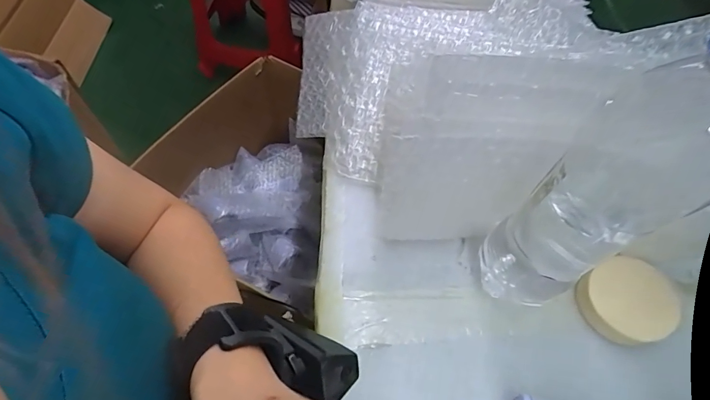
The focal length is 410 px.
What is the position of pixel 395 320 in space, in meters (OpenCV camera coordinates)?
(0.030, 0.090, 0.305)

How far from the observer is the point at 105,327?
0.172 m

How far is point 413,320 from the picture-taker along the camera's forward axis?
1.003ft

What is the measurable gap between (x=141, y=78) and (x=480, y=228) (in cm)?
198.0

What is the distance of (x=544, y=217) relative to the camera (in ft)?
0.788

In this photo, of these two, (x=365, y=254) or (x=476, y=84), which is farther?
(x=365, y=254)

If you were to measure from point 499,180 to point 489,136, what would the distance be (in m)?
0.039

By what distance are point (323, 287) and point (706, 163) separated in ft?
0.824

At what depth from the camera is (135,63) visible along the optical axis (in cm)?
185.0

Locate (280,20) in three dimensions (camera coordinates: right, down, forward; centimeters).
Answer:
(-25.6, -62.1, 140.3)

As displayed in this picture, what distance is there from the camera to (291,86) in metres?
0.936

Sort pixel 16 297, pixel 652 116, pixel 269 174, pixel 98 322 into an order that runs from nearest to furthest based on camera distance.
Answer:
pixel 16 297 → pixel 98 322 → pixel 652 116 → pixel 269 174

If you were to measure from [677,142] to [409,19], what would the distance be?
0.752ft

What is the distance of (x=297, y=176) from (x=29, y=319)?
2.507 feet

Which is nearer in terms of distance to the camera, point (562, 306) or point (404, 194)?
point (404, 194)

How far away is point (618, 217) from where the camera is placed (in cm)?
25.0

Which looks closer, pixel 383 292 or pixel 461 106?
pixel 461 106

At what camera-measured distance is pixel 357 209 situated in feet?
1.146

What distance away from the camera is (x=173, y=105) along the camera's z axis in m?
1.874

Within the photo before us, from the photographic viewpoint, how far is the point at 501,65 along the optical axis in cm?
21.6

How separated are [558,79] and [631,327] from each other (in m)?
0.198

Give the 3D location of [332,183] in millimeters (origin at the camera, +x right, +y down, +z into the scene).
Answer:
(-20, -14, 364)

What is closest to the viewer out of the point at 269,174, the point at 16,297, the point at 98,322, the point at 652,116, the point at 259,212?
the point at 16,297
